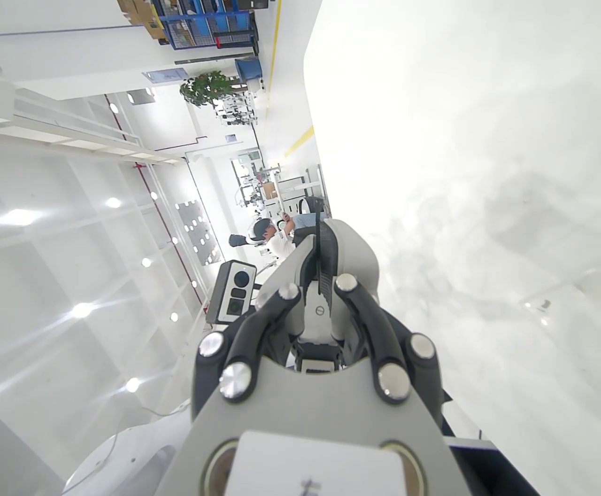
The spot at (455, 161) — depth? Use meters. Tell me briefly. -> The depth is 0.19 meters.
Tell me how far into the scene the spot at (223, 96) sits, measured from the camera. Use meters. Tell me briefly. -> Depth: 5.12 meters.
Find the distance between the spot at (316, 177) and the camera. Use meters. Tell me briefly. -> It's about 3.26 meters away.
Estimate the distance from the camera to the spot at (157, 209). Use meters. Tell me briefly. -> I'd estimate 5.56 meters.
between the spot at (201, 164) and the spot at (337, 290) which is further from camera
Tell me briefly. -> The spot at (201, 164) is further away.
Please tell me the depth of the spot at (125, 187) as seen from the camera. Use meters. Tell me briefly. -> Roughly 4.77 meters.
